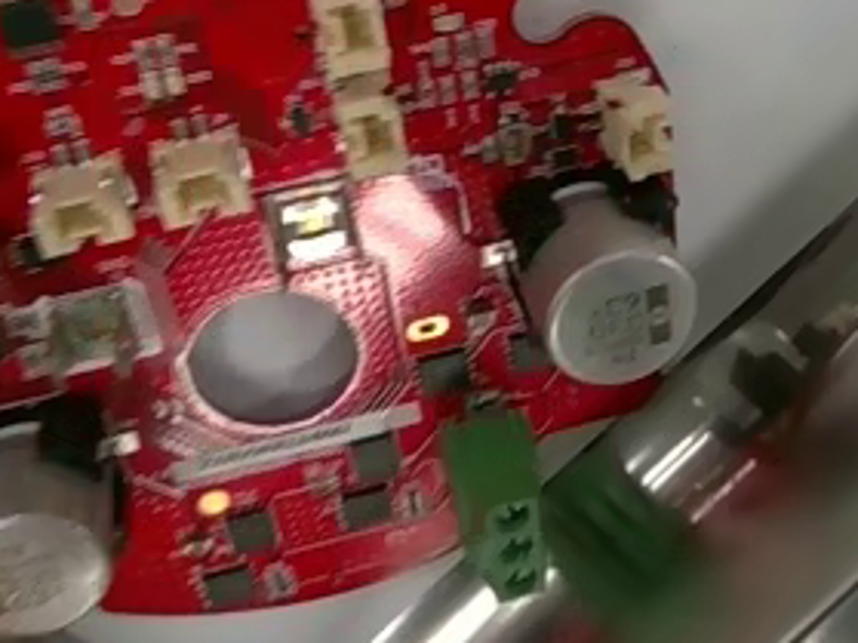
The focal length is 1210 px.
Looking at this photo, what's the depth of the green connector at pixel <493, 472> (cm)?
around 13.3 cm
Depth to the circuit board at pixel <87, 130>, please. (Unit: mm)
around 111 mm
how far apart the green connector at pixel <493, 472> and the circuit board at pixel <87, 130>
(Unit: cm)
around 5.6 cm
